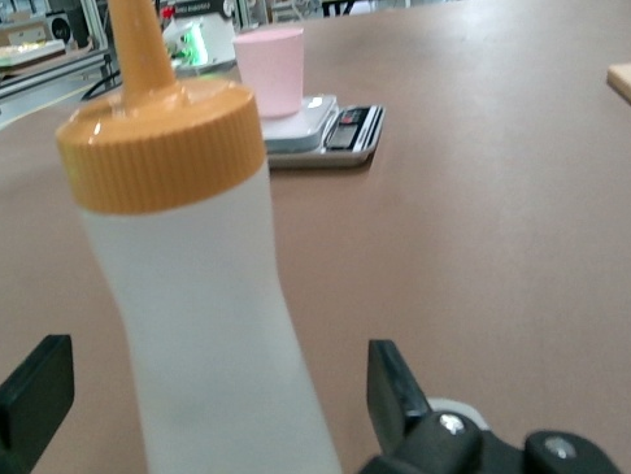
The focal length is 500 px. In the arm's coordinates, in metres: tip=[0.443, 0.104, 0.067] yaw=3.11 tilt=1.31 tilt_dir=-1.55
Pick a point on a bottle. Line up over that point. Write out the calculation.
Bottle: at (209, 307)
Going straight down, the gripper lands at: (224, 348)
Gap right in the image: about 0.006 m (as if seen from straight overhead; perspective puts the point's pixel left of the landing spot)
Gap up in the image: about -0.027 m (as if seen from straight overhead; perspective puts the point's pixel above the landing spot)
Image right, in the arm's axes = (cos(yaw), sin(yaw)) = (cos(3.11), sin(3.11)) = (-1.000, 0.032)
Image up, in the arm's axes = (-sin(yaw), cos(yaw)) = (-0.032, -1.000)
Move = gap right * image right + gap up * image up = 0.006 * (-1.000, 0.032) + (-0.027) * (-0.032, -1.000) = (-0.005, 0.027) m
Target = tip + move = (0.443, 0.104) + (-0.005, 0.027) = (0.438, 0.131) m
Length of the move = sqrt((-0.005)^2 + 0.027^2) = 0.027 m
Already lined up (within 0.02 m)? 0.027 >= 0.02, so no
